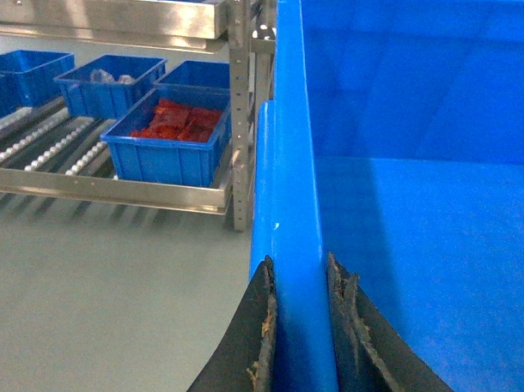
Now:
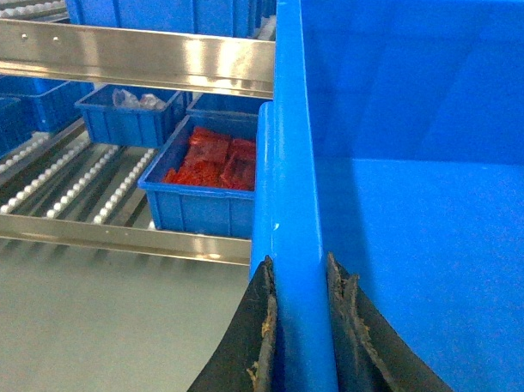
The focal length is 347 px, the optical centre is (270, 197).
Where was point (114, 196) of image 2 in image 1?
[86, 157]
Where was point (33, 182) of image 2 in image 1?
[15, 145]
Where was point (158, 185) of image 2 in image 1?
[118, 138]
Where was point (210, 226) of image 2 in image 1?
[166, 175]
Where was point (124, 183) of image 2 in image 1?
[96, 147]
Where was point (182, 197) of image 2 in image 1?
[139, 148]
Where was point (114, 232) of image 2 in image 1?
[82, 182]
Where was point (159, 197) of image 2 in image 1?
[119, 149]
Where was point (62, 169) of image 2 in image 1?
[41, 136]
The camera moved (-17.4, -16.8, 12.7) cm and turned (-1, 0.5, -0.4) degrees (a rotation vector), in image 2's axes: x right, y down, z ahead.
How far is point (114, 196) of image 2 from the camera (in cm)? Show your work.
Match in image 1: (86, 157)
Lens distortion: small
Without the rotation = (86, 157) rotated by (1, -0.5, 0.4) degrees = (82, 149)
Shift in y = 149 - 196 = -47 px
Pixels from centre = 149 - 197 = -48 px
Depth = (focal length · move down - pixels from centre · move ahead) / shift = (347 · (-16.8) - (-48) · 12.7) / (-47) = (-5829.6 - (-609.6)) / (-47) = -5220 / (-47) = 111.1 cm
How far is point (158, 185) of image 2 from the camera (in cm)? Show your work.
Match in image 1: (118, 138)
Lens distortion: small
Without the rotation = (118, 138) rotated by (1, -0.5, 0.4) degrees = (114, 130)
Shift in y = 130 - 185 = -55 px
Pixels from centre = 130 - 197 = -67 px
Depth = (focal length · move down - pixels from centre · move ahead) / shift = (347 · (-16.8) - (-67) · 12.7) / (-55) = (-5829.6 - (-850.9)) / (-55) = -4978.7 / (-55) = 90.5 cm
